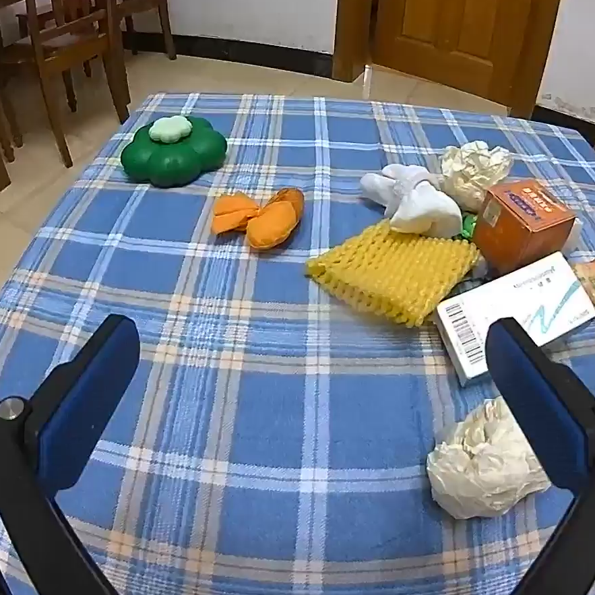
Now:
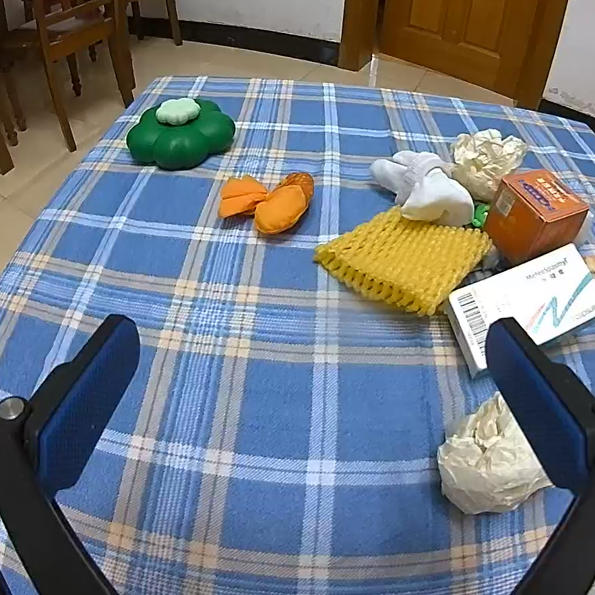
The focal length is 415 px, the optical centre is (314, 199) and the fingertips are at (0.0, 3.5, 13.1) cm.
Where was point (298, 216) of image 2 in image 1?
[289, 230]
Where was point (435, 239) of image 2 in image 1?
[423, 251]
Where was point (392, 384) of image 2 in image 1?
[383, 393]
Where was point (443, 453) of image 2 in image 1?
[432, 460]
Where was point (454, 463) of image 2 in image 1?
[443, 469]
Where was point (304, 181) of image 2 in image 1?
[294, 196]
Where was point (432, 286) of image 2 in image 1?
[419, 297]
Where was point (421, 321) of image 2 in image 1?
[411, 331]
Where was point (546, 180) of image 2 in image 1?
[532, 190]
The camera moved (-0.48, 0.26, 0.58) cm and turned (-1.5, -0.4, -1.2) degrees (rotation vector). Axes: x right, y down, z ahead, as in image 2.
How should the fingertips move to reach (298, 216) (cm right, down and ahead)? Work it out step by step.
Same point in image 1: (289, 230)
Lens distortion: small
Without the rotation = (289, 230) rotated by (1.5, 0.4, 1.2) degrees = (291, 219)
Parallax in x = 291 - 298 = -7 px, too small to triangulate
Estimated depth ~ 27.2 cm
Right of the camera = (x - centre x) * depth / focal length = (298 - 314) * 27.2 / 415 = -1.0 cm
Down from the camera = (y - centre y) * depth / focal length = (216 - 199) * 27.2 / 415 = 1.1 cm
From the fingertips = (right, down, depth) - fingertips = (-1.0, 1.1, 27.2) - (0.0, 3.5, 13.1) = (-1.0, -2.4, 14.1) cm
Is that point where the fingertips would close? no
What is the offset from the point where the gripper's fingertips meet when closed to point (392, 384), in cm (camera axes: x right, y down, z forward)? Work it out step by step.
Same point in image 1: (383, 393)
Lens distortion: too large to triangulate
Estimated depth ~ 19.8 cm
Right of the camera ~ 4.1 cm
Down from the camera ~ 9.6 cm
From the fingertips = (right, down, depth) - fingertips = (4.1, 9.6, 19.8) - (0.0, 3.5, 13.1) = (4.1, 6.1, 6.7) cm
Is that point where the fingertips would close? no
